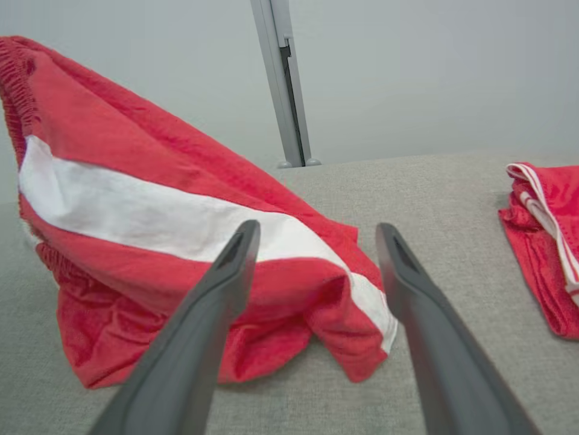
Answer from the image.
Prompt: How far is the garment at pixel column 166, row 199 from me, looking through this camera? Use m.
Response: 0.171

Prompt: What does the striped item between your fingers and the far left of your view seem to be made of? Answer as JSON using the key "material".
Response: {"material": "fabric"}

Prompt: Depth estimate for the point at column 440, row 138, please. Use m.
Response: 0.606

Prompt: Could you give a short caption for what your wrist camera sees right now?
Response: Gripper over red and white cloth

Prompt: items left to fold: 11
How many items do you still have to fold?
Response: I still have 11 items left to fold.

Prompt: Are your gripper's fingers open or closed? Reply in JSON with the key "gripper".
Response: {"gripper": "open"}

